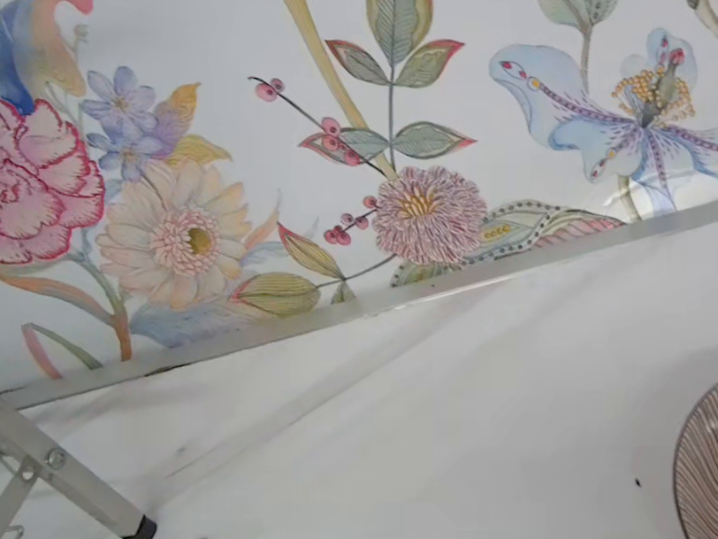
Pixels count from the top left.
Q1. Is the camera more than 90 cm away from the spot at (470, 312)?
(a) No
(b) Yes
A1. (a)

Q2. If I'm looking through this camera, how far away is the rack leg @ (138, 531)?
(a) 117.6 cm
(b) 68.9 cm
(c) 40.4 cm
A2. (c)

Q3. Estimate depth: the spot at (16, 102).
(a) 45.7 cm
(b) 21.4 cm
A3. (a)

